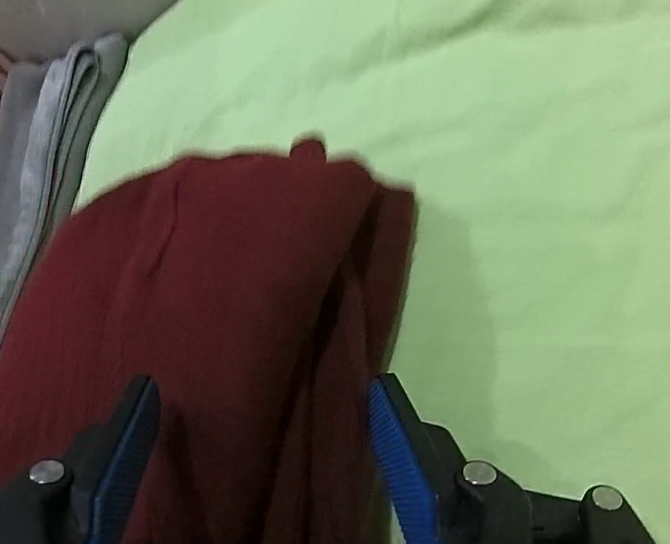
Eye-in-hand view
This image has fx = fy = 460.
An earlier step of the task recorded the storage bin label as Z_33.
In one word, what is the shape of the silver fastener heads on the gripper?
Round

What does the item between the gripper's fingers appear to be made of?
It appears to be made of woven fabric.

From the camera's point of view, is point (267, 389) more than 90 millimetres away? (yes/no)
Yes

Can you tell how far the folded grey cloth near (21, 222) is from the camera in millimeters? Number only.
427

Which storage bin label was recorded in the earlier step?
The recorded storage bin label was Z_33.

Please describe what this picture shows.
A dark red cloth lies between the blue-padded black fingers of a gripper on a light green fabric surface, with folded grey cloths at the upper left.

